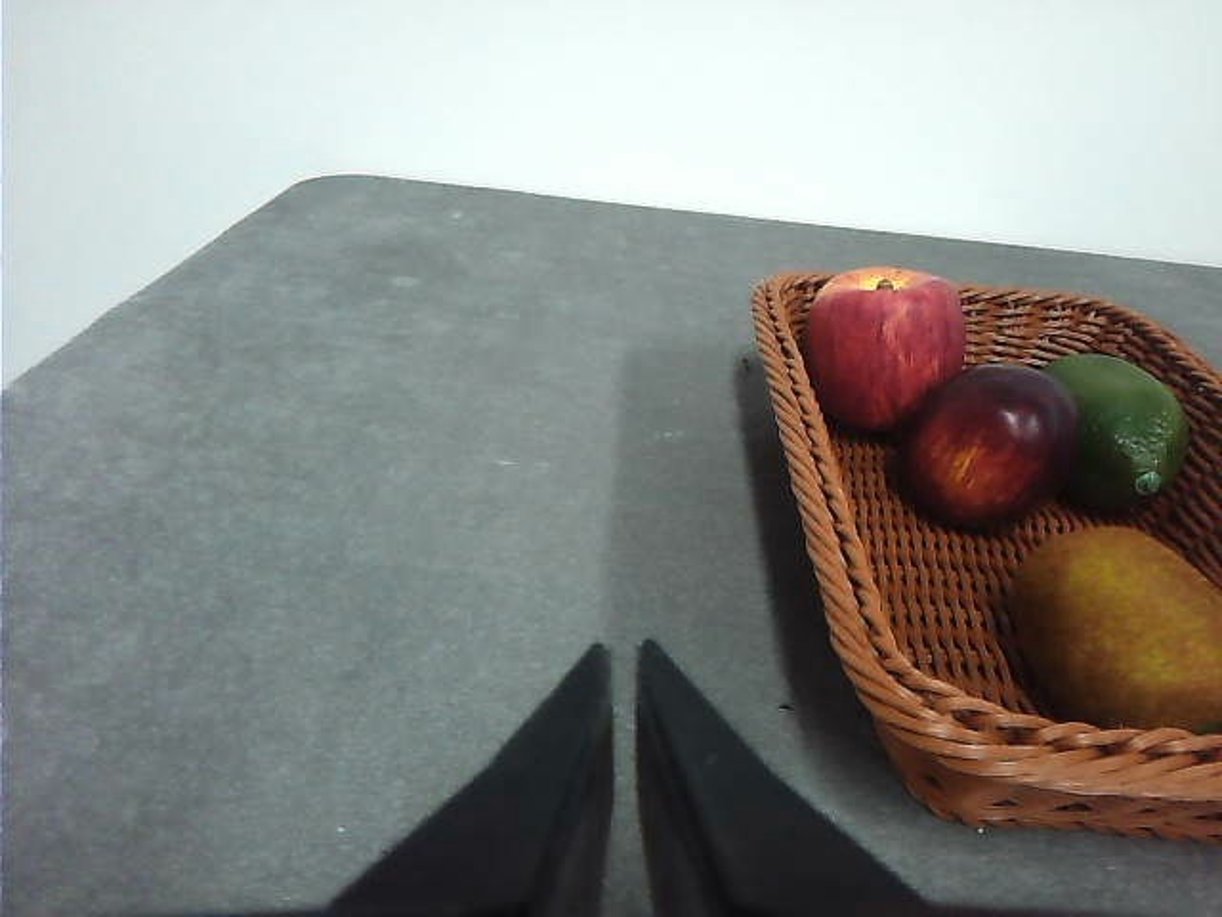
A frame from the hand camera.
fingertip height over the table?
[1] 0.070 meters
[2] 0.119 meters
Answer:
[2] 0.119 meters
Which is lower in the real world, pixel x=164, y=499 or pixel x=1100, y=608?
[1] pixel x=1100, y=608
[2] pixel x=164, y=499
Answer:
[2] pixel x=164, y=499
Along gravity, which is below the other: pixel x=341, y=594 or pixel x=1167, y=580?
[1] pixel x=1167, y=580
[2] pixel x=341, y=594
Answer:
[2] pixel x=341, y=594
